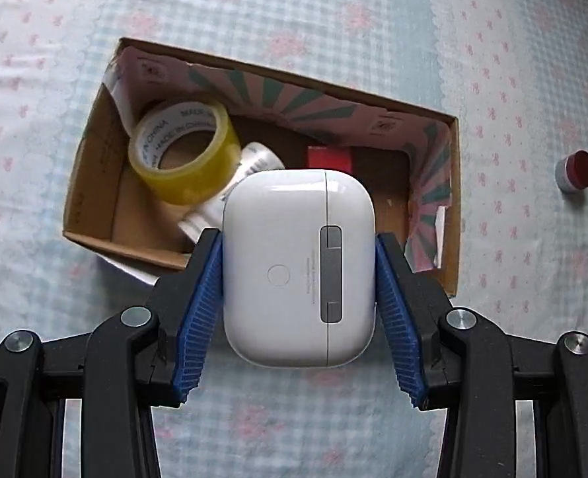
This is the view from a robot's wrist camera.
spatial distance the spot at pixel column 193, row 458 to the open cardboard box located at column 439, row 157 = 37.8 centimeters
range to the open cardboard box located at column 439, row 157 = 36.6 centimeters
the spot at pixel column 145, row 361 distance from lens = 7.9 centimeters
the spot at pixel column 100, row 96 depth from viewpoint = 28.2 centimeters
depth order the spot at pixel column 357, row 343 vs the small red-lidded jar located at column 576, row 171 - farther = The small red-lidded jar located at column 576, row 171
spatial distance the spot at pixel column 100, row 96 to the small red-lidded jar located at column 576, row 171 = 55.9 centimeters
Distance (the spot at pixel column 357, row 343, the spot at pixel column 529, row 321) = 44.6 centimeters
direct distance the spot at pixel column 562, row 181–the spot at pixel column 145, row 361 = 56.7 centimeters
